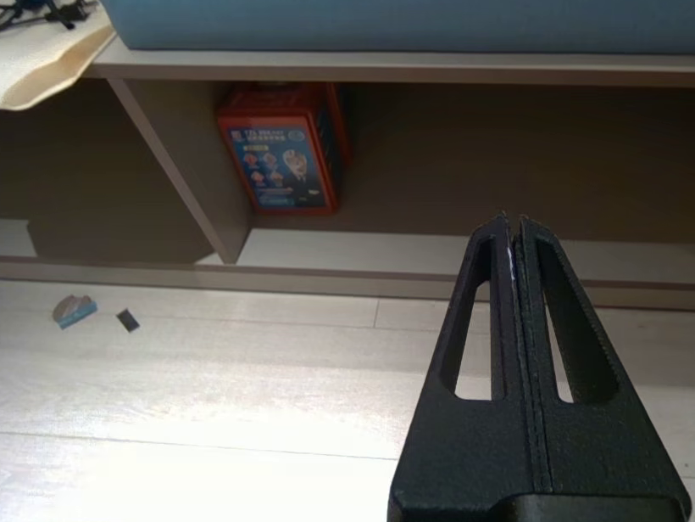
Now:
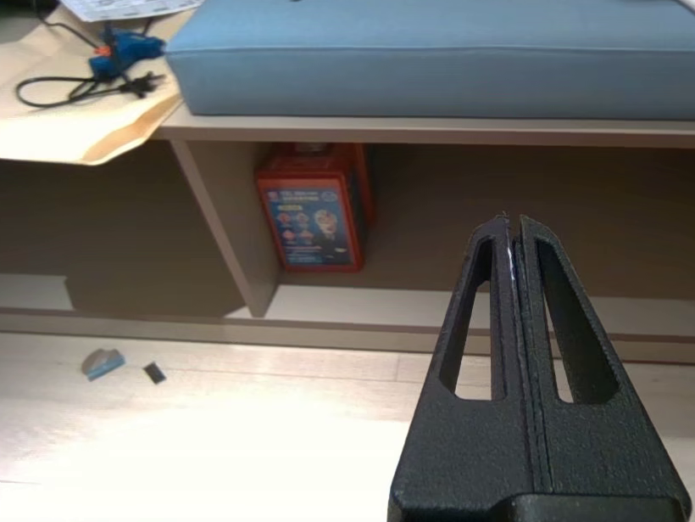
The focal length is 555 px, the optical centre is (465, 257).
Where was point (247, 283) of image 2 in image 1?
[213, 229]
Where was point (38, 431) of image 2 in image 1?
[12, 381]
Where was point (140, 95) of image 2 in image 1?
[68, 26]
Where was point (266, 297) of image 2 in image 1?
[238, 242]
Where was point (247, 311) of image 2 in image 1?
[217, 257]
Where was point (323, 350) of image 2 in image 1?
[300, 296]
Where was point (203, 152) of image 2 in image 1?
[148, 90]
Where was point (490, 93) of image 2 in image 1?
[461, 24]
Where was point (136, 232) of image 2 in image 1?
[99, 171]
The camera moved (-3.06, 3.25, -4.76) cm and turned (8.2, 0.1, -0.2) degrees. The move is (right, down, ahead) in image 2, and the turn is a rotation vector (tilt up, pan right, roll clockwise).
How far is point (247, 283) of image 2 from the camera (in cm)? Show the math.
Match in image 1: (213, 229)
Lens distortion: small
With the camera's turn undone = (213, 229) rotated by (-8.2, -0.1, 0.2) degrees = (211, 308)
Disparity in x = 211 - 247 = -36 px
Pixels from centre = 211 - 465 = -254 px
Depth = (focal length * move right - pixels from centre * move ahead) / disparity = (555 * (-3.06) - (-254) * (-4.76)) / (-36) = (-1698.3 - 1209.04) / (-36) = -2907.34 / (-36) = 80.8 cm
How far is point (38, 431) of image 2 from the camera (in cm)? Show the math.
Match in image 1: (12, 381)
Lens distortion: too large to triangulate
Estimated depth ~ 82.2 cm
